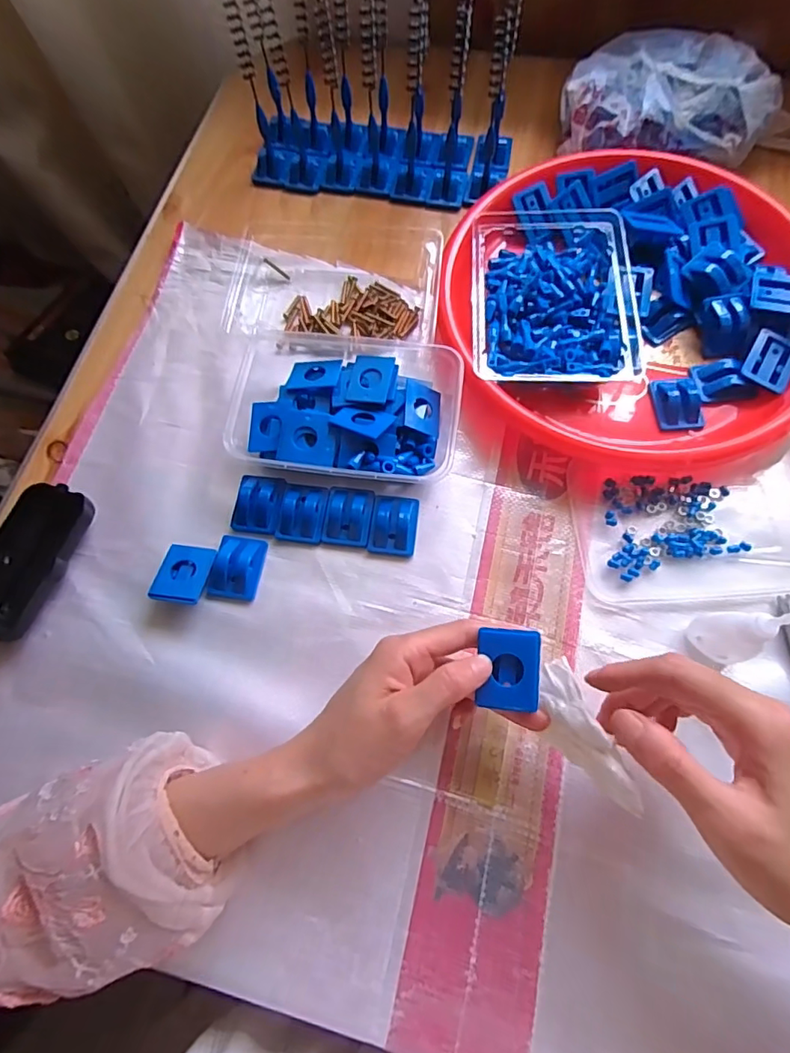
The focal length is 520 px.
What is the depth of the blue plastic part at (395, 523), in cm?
38.0
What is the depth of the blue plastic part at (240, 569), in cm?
37.1
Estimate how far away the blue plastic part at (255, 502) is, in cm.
38.5
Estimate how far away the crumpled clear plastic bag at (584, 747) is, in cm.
28.0
